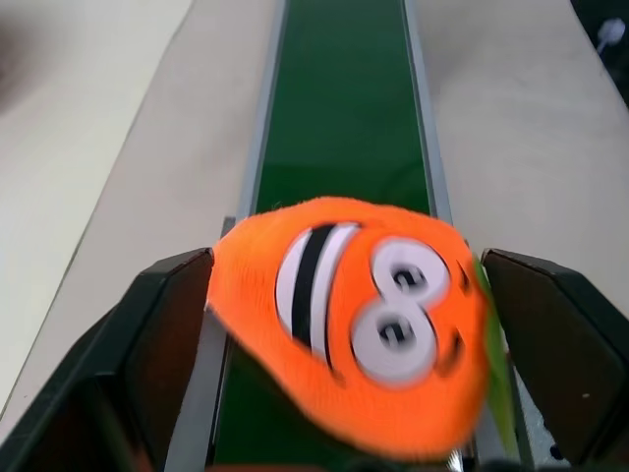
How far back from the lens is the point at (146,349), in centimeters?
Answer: 6.3 centimeters
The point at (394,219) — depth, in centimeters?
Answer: 11.1 centimeters
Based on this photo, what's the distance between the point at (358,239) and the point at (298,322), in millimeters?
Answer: 27 millimeters
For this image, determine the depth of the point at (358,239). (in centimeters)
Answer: 10.3 centimeters
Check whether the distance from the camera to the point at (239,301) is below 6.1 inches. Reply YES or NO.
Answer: YES
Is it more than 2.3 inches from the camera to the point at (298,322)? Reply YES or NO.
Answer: YES
